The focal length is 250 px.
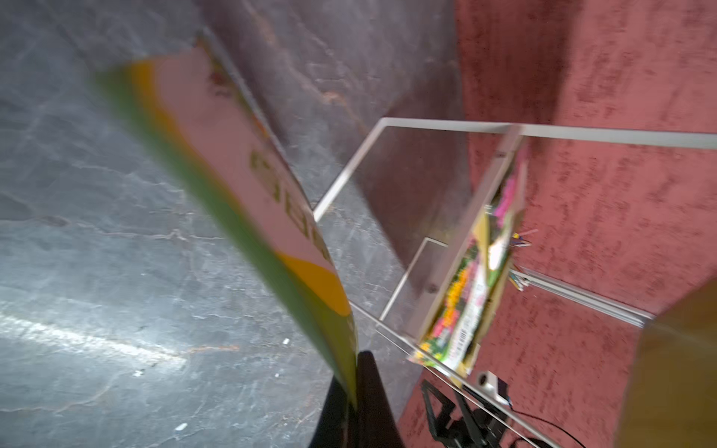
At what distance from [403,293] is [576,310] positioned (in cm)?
63.9

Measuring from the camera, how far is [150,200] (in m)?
0.17

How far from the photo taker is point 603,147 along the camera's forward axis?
44.1 cm

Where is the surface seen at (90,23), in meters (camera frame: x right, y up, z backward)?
(-0.140, 0.098, -0.133)

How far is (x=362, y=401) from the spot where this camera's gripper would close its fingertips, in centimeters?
2.6

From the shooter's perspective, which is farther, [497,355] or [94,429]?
[497,355]

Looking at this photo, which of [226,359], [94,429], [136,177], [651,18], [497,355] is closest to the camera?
[136,177]

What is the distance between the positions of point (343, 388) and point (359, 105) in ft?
0.91

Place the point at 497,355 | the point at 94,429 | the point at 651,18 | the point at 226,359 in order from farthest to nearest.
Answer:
the point at 497,355
the point at 651,18
the point at 226,359
the point at 94,429

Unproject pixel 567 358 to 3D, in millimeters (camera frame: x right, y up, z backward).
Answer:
(609, -367, -721)

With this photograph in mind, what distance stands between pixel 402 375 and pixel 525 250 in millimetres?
522

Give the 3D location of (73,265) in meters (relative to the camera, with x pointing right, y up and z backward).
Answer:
(-0.170, -0.024, -0.151)

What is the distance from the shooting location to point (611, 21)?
1.061ft

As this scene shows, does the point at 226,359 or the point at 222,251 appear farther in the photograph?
the point at 226,359

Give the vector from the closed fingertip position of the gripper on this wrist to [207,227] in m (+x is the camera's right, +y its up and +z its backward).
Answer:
(-0.119, 0.046, -0.108)

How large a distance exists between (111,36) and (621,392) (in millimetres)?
1089

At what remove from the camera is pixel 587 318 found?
75.1cm

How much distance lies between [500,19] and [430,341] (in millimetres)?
462

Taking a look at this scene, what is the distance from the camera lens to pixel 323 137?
26.6cm

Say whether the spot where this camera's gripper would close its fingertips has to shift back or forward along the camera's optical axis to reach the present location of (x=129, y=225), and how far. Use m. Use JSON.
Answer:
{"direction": "forward", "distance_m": 0.070}

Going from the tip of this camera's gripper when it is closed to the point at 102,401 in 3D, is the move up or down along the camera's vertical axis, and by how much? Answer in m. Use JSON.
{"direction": "down", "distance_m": 0.072}

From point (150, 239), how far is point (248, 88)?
0.13m

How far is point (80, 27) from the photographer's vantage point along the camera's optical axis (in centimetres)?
13.1

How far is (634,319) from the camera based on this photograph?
69.9 cm

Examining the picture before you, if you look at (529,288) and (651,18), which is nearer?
(651,18)

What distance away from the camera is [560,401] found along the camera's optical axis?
68.1 cm

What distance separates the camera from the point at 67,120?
0.443 feet
